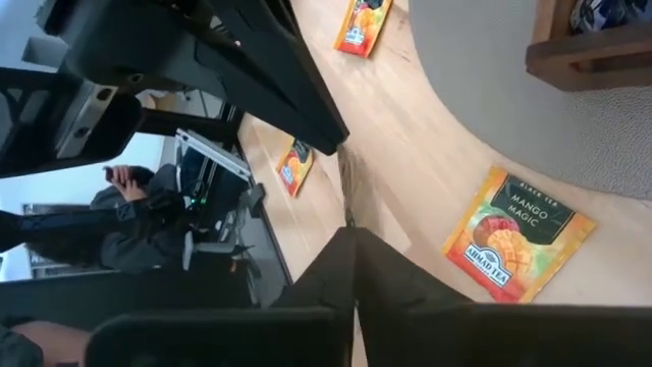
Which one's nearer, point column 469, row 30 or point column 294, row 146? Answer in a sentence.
Weighing point column 469, row 30 against point column 294, row 146 for camera distance, the nearer is point column 469, row 30.
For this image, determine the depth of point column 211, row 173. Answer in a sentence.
The distance from the camera to point column 211, row 173 is 69.4 centimeters.
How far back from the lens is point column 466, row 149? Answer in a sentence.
The depth of point column 466, row 149 is 24.4 centimeters.
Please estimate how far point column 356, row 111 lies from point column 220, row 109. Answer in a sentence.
The vector from point column 356, row 111 to point column 220, row 109 has a length of 39.2 centimeters.
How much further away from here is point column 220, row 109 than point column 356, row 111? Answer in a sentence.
The distance from the camera to point column 220, row 109 exceeds that to point column 356, row 111 by 30.3 centimeters.
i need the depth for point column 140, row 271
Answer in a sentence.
The distance from the camera to point column 140, row 271 is 157.1 centimeters.
